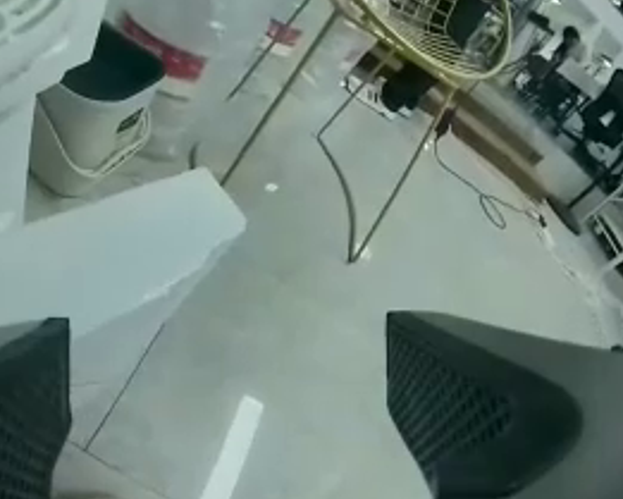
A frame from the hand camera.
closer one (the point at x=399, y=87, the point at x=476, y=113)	The point at x=399, y=87.
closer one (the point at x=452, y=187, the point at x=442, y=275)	The point at x=442, y=275.
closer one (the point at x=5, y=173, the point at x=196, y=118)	The point at x=5, y=173.
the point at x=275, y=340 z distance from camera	24.6 in.
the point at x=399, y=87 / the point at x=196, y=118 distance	44.8 in.
